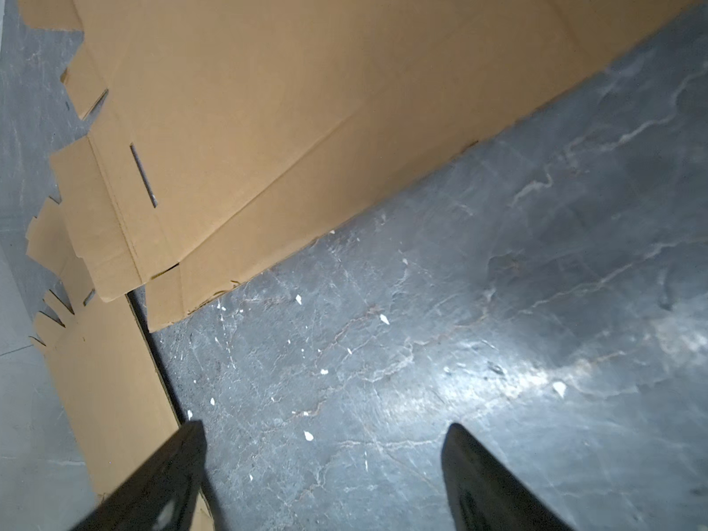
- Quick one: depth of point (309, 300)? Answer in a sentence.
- The camera is 7.4 inches from point (309, 300).
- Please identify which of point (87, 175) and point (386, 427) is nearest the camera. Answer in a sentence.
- That would be point (386, 427).
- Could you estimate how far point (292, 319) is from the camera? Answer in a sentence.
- I'd estimate 7.8 inches.
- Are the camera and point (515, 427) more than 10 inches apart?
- No
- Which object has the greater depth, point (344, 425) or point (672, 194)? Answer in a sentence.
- Point (344, 425) is farther.
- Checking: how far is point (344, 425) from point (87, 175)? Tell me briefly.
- Best guess: 13.4 inches.
